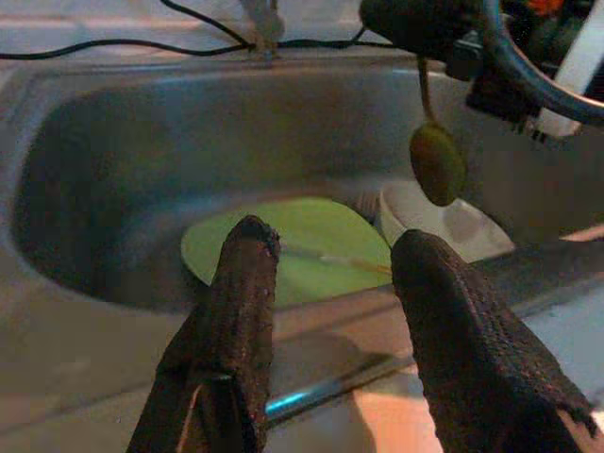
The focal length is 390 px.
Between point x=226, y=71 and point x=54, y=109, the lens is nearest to point x=54, y=109.
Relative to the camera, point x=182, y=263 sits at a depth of 402 mm.
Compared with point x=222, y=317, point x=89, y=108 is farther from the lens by 273 mm.
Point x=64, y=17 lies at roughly 405 mm from the camera.
